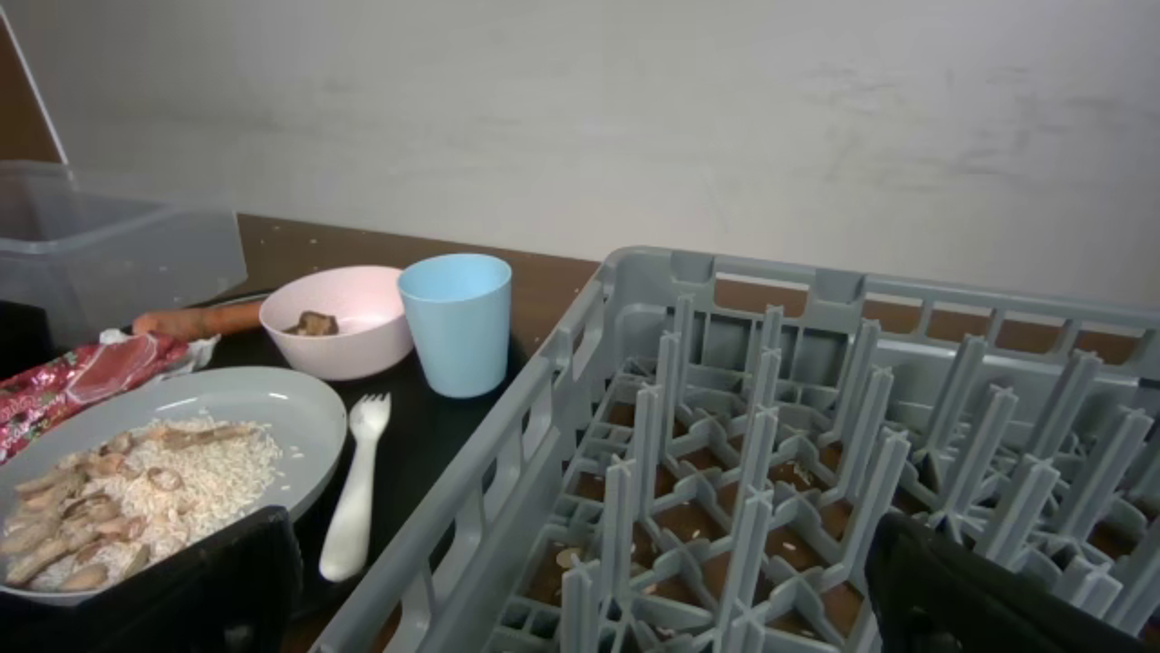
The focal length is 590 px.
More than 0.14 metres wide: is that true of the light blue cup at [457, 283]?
no
